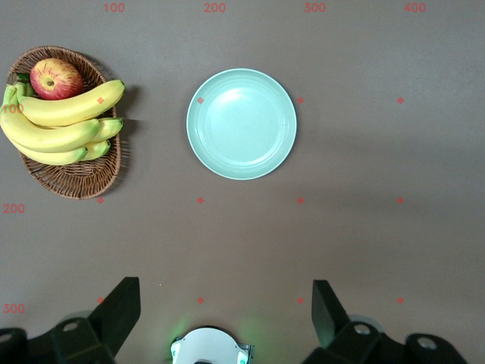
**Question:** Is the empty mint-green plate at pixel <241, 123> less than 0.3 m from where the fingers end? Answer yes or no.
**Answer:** No.

